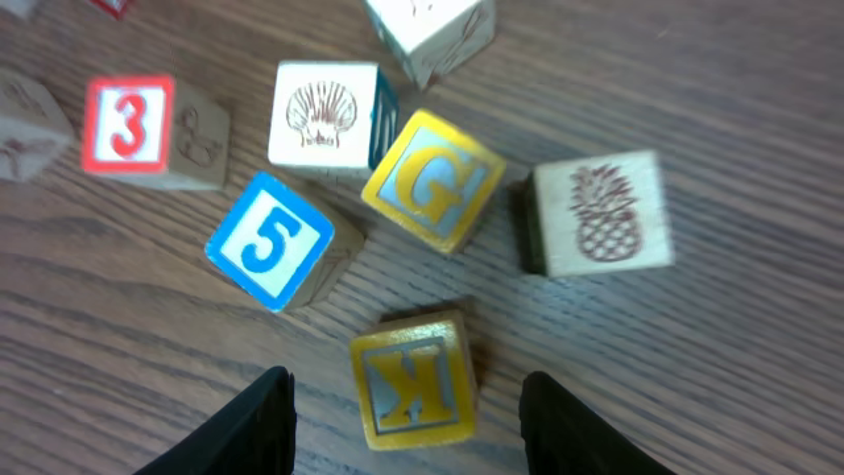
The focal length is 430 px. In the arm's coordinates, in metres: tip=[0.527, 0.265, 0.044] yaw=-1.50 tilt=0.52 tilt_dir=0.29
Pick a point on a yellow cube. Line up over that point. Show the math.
Yellow cube: at (438, 173)
Spot straight below the gripper: (425, 375)
Gap right in the picture ≈ 0.004 m
Gap up in the picture ≈ 0.053 m
Picture right, in the arm's axes = (cos(yaw), sin(yaw)) = (cos(-1.50), sin(-1.50)) = (0.071, -0.997)
Picture up, in the arm's axes = (-sin(yaw), cos(yaw)) = (0.997, 0.071)
Move = gap right · picture right + gap up · picture up = 0.004 · (0.071, -0.997) + 0.053 · (0.997, 0.071) = (0.053, 0.000) m
Goal = tip + move = (0.527, 0.265) + (0.053, 0.000) = (0.580, 0.265) m
Length of the move = √(0.053² + 0.000²) = 0.053 m
Lined up already (within 0.02 m)? 0.053 ≥ 0.02, so no
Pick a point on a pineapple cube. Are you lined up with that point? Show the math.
Pineapple cube: at (596, 228)
Spot straight below the gripper: (425, 375)
Gap right in the picture ≈ 0.043 m
Gap up in the picture ≈ 0.038 m
Picture right, in the arm's axes = (cos(yaw), sin(yaw)) = (cos(-1.50), sin(-1.50)) = (0.071, -0.997)
Picture up, in the arm's axes = (-sin(yaw), cos(yaw)) = (0.997, 0.071)
Move = gap right · picture right + gap up · picture up = 0.043 · (0.071, -0.997) + 0.038 · (0.997, 0.071) = (0.041, -0.040) m
Goal = tip + move = (0.527, 0.265) + (0.041, -0.040) = (0.568, 0.225) m
Length of the move = √(0.041² + (-0.040)²) = 0.057 m
Lined up (within 0.02 m)? 0.057 ≥ 0.02, so no
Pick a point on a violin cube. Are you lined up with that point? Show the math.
Violin cube: at (36, 131)
Spot straight below the gripper: (425, 375)
Gap right in the picture ≈ -0.145 m
Gap up in the picture ≈ 0.076 m
Picture right, in the arm's axes = (cos(yaw), sin(yaw)) = (cos(-1.50), sin(-1.50)) = (0.071, -0.997)
Picture up, in the arm's axes = (-sin(yaw), cos(yaw)) = (0.997, 0.071)
Move = gap right · picture right + gap up · picture up = -0.145 · (0.071, -0.997) + 0.076 · (0.997, 0.071) = (0.065, 0.150) m
Goal = tip + move = (0.527, 0.265) + (0.065, 0.150) = (0.592, 0.415) m
Length of the move = √(0.065² + 0.150²) = 0.163 m
Lined up (within 0.02 m)? 0.163 ≥ 0.02, so no
